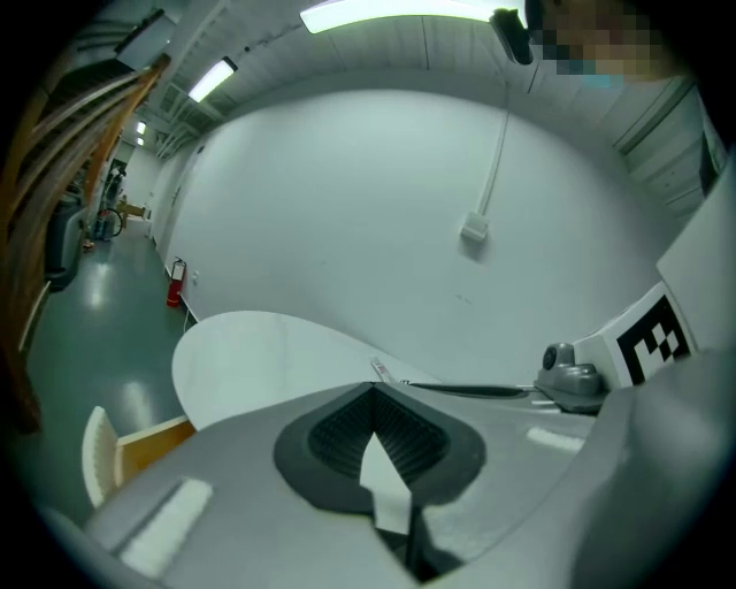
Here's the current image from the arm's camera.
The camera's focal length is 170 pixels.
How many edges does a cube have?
A cube has 12 edges.
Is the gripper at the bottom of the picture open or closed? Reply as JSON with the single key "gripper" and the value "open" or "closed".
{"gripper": "closed"}
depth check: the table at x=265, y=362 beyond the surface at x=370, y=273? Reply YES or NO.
NO
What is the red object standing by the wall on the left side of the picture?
It is a fire extinguisher.
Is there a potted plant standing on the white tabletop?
No, there is no potted plant on the tabletop.
